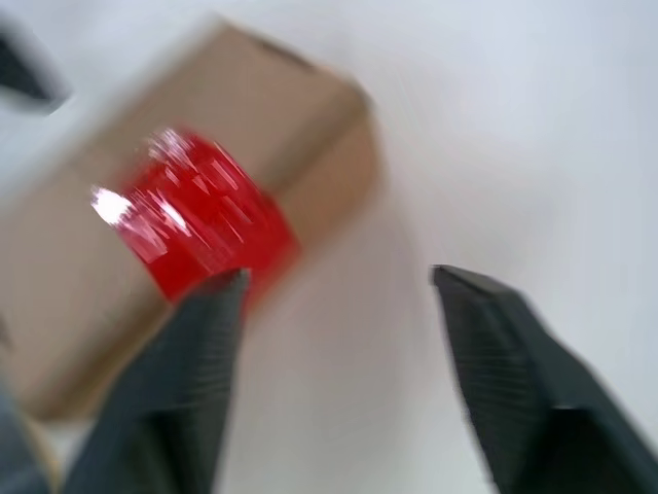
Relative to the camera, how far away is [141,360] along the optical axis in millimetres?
64

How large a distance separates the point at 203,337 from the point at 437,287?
58mm

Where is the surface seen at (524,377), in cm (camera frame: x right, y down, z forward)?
(3.1, 2.0, 6.1)

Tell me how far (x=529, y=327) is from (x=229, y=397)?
0.186ft

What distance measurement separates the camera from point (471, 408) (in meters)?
0.079

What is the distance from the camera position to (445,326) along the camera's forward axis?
95mm

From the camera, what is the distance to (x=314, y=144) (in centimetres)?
13.8

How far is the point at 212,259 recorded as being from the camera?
4.98 inches

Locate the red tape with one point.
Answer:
[206,216]

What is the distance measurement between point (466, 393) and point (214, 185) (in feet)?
0.303

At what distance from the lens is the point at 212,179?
129 millimetres

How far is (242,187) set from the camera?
0.427 ft

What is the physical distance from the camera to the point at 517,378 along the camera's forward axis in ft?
0.205

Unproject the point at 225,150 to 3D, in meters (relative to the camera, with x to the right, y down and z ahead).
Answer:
(-0.033, -0.031, 0.137)
